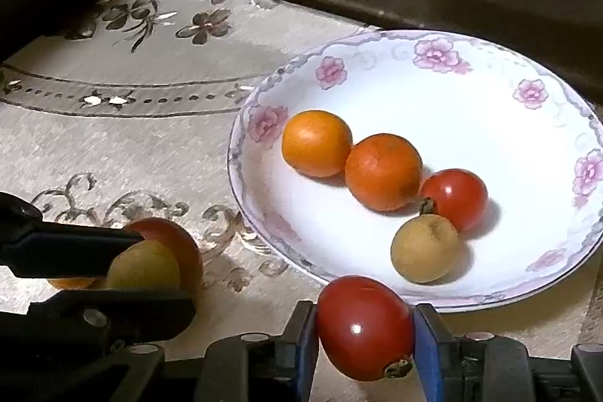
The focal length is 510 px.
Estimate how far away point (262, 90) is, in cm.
25.6
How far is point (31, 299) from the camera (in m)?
0.20
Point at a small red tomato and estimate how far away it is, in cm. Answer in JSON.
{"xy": [365, 326], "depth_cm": 13.0}
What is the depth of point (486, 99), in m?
0.28
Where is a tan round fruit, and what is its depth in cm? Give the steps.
Location: (426, 248)
Opposite edges: (393, 265), (457, 233)
Size in pixels = √((457 − 393)² + (265 − 233)²) = 72 px
Real size ≈ 2.8 cm
Distance = focal length × real size / size in pixels = 510 × 2.8 / 72 = 19.8 cm
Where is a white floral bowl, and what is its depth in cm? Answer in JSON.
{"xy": [472, 105], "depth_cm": 28.4}
